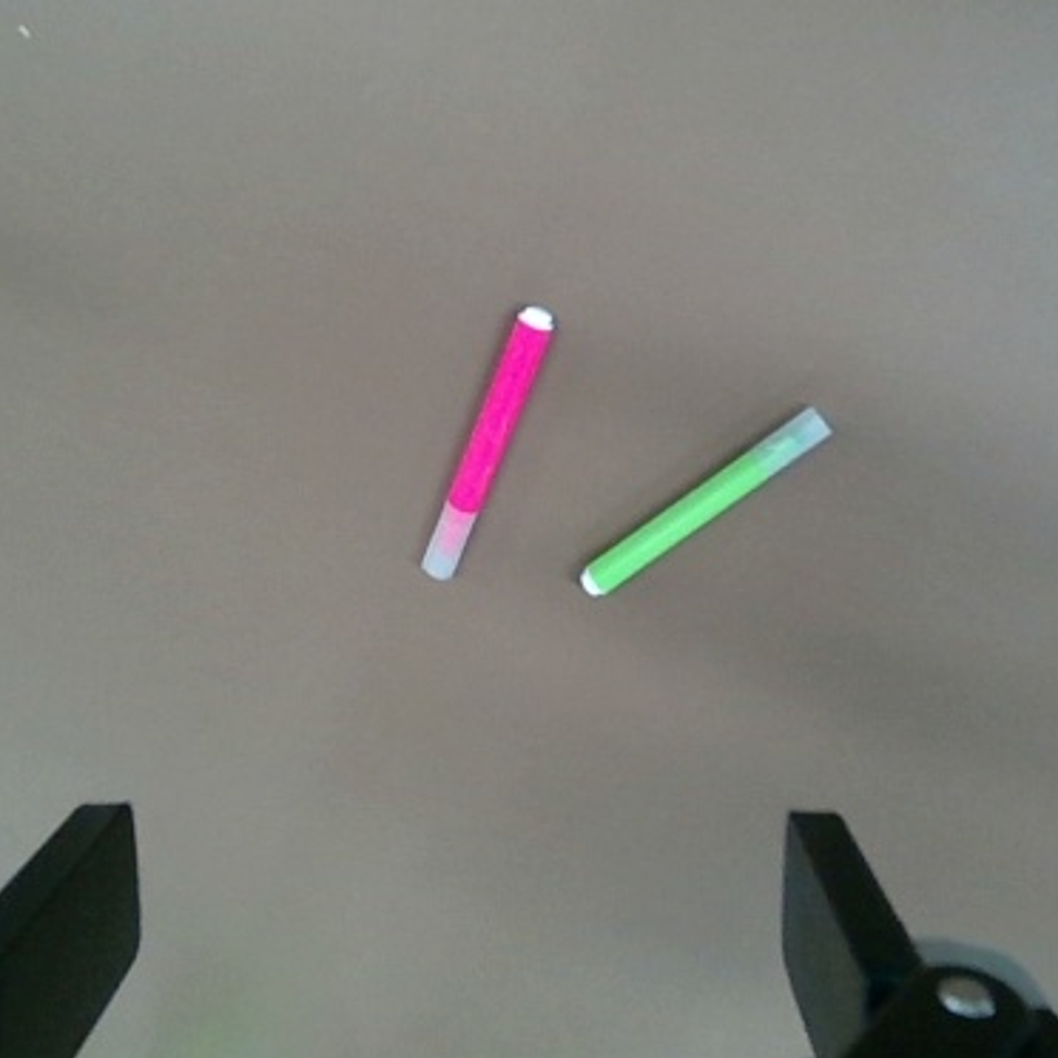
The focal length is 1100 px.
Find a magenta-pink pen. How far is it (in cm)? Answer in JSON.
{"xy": [524, 348], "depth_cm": 46.8}
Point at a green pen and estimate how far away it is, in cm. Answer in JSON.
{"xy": [803, 430], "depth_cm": 48.5}
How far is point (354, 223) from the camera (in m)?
0.462
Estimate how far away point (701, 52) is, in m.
0.440
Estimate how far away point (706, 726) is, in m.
0.545
